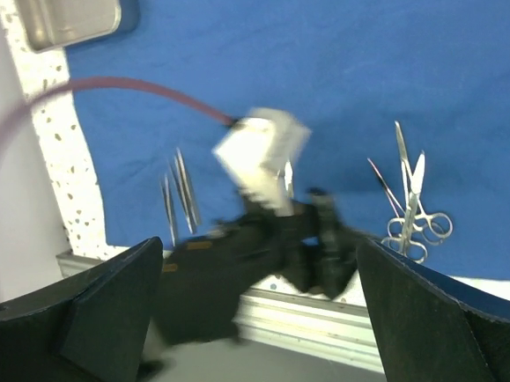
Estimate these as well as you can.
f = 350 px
Q1. does the gripper need to shift right to line up with the cloth at (438, 60)
(Y/N)
A1. Y

Q2. In this wrist-cam shot, is the scissors at (401, 243) right of the fingers? (Y/N)
A2. Y

Q3. Advance the TCP 60 centimetres along its approach direction: would it remain short of the cloth at (438, 60)? (Y/N)
A3. N

